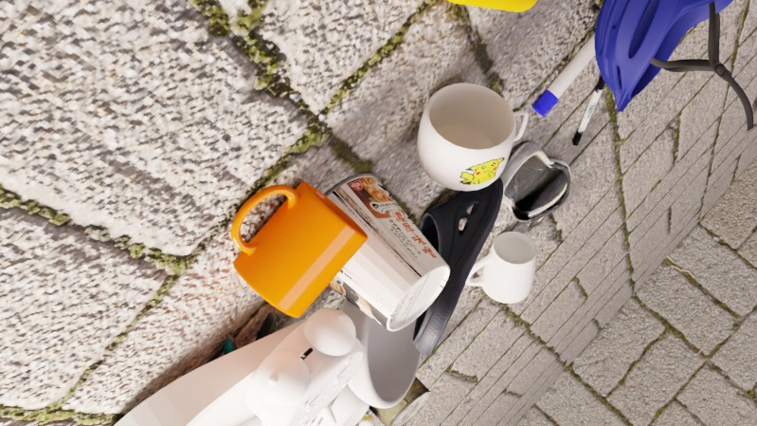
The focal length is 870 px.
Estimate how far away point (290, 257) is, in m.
0.730
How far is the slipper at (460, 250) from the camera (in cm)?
105.7
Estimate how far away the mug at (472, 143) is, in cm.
86.9
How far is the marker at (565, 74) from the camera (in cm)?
107.0
